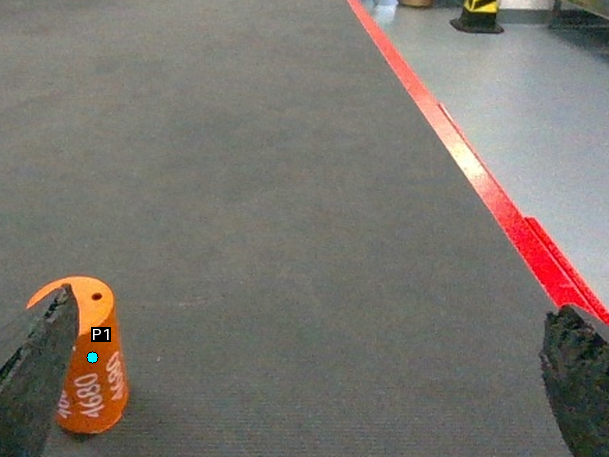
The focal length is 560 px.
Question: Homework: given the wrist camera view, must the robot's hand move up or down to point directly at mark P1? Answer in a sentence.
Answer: Per the wrist feed, pointing the jaws at mark P1 needs a move down.

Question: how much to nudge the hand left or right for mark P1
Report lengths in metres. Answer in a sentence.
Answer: The arm's lateral step to align the jaws with mark P1 is 0.085 meters left.

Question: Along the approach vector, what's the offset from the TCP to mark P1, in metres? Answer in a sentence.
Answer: For the fingertips to be even with mark P1, the arm must advance 0.120 meters.

